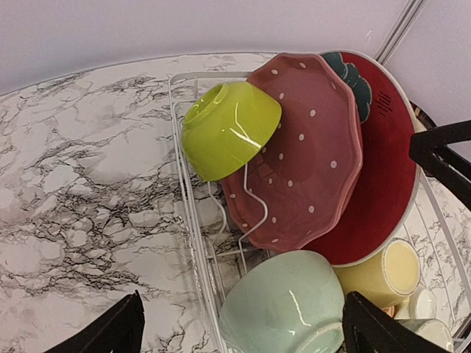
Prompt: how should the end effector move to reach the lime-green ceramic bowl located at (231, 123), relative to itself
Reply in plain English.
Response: Relative to the jaws and in their own frame, the lime-green ceramic bowl located at (231, 123) is 9 millimetres left, 46 millimetres up and 144 millimetres forward.

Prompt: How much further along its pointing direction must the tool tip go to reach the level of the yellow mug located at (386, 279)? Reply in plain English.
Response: The approach depth from the fingertips to the yellow mug located at (386, 279) is about 63 millimetres.

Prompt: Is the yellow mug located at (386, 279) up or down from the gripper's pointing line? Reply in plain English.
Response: To aim directly at the yellow mug located at (386, 279), the end effector must shift, in its own frame, down.

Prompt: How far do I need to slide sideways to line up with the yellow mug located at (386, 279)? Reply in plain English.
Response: Compared with the fingertips, the yellow mug located at (386, 279) sits off to the side by 124 millimetres right.

